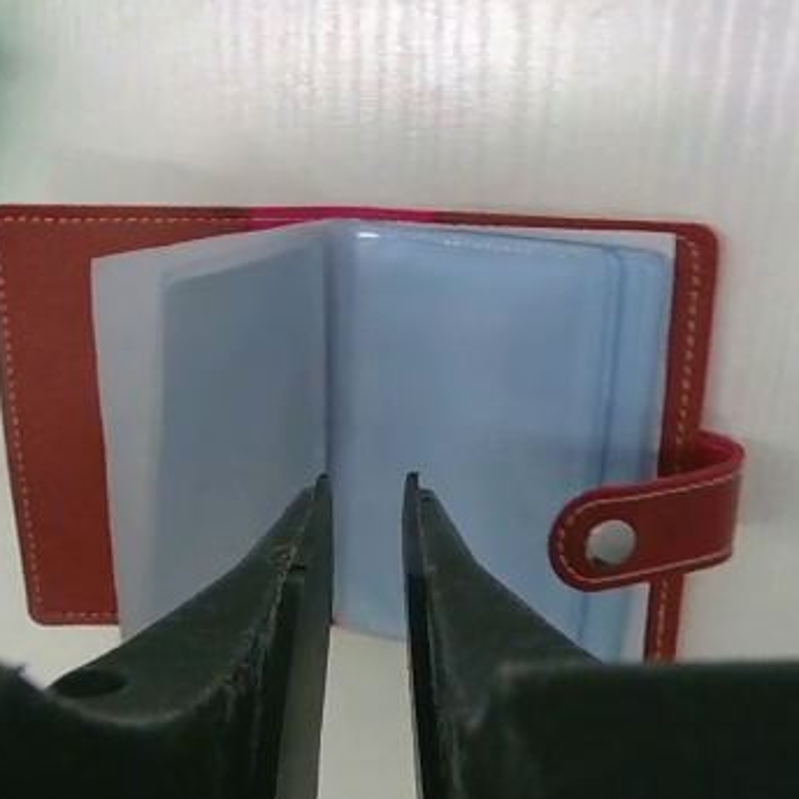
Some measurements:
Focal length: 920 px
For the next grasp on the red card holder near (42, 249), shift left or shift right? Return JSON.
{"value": "left"}
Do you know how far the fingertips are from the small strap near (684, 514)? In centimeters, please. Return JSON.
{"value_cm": 6.1}
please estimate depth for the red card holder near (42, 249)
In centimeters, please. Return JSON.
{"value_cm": 21.0}
